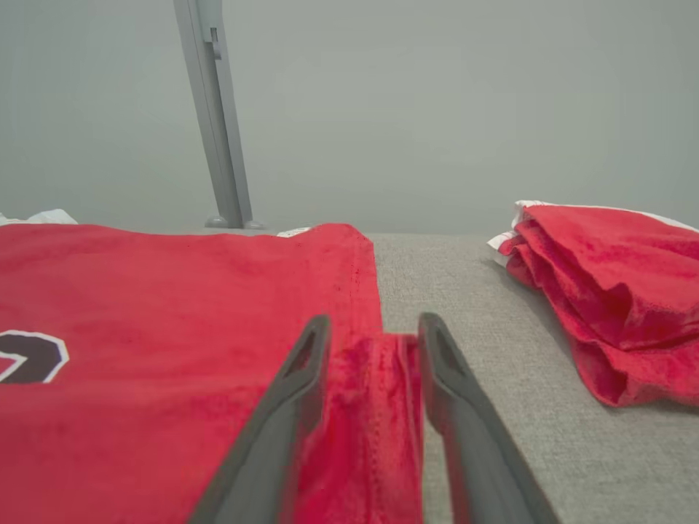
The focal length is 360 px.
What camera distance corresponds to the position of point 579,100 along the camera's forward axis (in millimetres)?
476

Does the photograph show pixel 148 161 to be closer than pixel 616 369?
No

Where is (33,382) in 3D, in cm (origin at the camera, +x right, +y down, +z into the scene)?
(-12.5, 4.8, 14.1)

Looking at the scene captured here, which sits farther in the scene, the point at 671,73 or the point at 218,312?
the point at 671,73

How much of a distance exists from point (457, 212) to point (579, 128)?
0.649 feet

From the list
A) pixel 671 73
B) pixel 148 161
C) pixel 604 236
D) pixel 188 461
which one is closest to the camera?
pixel 188 461

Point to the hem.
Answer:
[368, 378]

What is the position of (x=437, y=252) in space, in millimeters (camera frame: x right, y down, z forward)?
(66, -7, 271)

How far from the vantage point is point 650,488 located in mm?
112

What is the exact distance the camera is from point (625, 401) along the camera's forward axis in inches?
5.32

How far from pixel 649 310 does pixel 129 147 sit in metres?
0.66

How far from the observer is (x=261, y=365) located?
6.40 inches

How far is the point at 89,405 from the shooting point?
0.13 metres

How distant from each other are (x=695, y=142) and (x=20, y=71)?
0.95 m

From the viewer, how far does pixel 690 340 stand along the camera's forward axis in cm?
14.5

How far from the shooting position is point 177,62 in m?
0.51

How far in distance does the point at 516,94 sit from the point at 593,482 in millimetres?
494

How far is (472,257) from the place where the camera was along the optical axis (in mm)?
265
